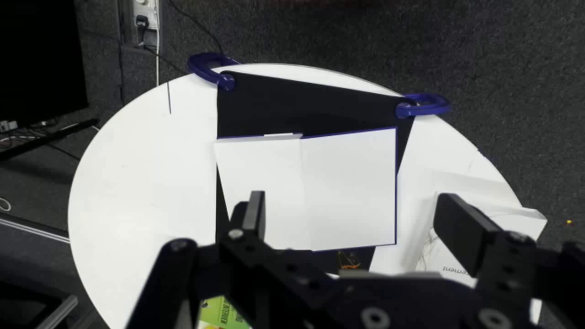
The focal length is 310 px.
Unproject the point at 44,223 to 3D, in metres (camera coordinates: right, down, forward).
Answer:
(-1.532, 0.372, 1.968)

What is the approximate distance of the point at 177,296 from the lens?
8.5 centimetres

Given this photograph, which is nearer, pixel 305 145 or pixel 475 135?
pixel 305 145

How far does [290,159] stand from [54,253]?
7.272 feet

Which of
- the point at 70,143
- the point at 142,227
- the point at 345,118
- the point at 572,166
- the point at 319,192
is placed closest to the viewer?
the point at 345,118

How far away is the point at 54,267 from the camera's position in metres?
2.144

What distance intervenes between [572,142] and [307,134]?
120.3 cm

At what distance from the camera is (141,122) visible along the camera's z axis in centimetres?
67.5

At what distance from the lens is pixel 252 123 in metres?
0.623

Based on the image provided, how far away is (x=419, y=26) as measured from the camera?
3.730 ft

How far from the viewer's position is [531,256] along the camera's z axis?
99 millimetres

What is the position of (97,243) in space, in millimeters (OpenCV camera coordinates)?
(-522, 219, 859)

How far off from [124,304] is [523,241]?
1090 millimetres

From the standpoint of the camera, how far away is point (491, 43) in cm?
111.7

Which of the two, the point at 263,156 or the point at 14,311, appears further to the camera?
the point at 14,311

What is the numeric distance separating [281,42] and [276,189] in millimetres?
813

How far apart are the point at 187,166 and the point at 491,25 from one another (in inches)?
44.41

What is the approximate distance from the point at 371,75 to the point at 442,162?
2.405ft

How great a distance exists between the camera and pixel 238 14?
123.5cm

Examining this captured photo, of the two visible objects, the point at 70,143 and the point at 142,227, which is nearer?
the point at 142,227

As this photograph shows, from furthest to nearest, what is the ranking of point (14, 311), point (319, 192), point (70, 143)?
point (14, 311) → point (70, 143) → point (319, 192)

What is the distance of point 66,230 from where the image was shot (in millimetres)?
1960

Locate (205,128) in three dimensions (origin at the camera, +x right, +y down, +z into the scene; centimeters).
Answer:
(-17.1, -7.5, 64.9)
